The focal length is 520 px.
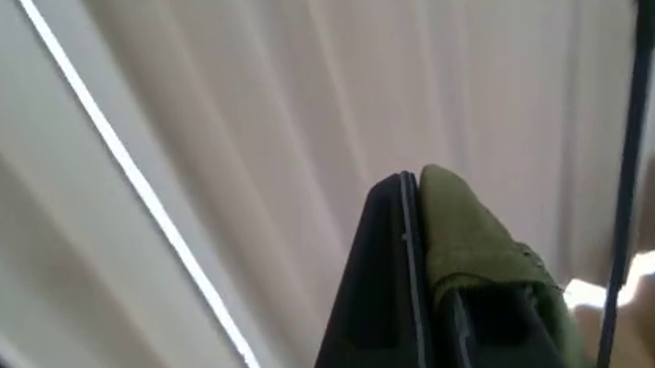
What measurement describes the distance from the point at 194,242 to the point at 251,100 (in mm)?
191

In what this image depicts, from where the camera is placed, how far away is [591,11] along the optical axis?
70.8cm

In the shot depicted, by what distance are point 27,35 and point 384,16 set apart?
361mm

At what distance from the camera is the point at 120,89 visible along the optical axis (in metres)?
0.522

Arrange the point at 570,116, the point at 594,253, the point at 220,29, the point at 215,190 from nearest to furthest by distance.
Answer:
the point at 220,29 < the point at 215,190 < the point at 570,116 < the point at 594,253

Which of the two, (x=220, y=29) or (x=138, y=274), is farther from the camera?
(x=138, y=274)

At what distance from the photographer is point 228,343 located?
2.538 feet

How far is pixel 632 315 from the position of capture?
1046 millimetres

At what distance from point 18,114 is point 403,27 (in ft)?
1.387

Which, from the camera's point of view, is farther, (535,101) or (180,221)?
(535,101)

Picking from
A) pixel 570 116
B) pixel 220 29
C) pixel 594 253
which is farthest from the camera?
pixel 594 253

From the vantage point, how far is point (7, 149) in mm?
593

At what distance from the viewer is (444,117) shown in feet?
2.297

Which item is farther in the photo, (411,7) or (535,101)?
(535,101)

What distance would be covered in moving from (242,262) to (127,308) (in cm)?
18.7

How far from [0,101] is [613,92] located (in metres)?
0.826

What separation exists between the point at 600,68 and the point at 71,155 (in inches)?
28.97

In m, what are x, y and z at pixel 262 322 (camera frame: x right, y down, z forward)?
(-0.097, 0.209, 0.775)

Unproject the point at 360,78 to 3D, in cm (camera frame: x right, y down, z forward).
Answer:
(4.3, -13.5, 66.6)

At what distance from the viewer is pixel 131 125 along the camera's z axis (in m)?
0.547

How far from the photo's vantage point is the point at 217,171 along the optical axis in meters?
0.670

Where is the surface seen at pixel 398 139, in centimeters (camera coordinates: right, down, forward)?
(9.9, -6.2, 71.5)

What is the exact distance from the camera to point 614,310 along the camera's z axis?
2.555 ft
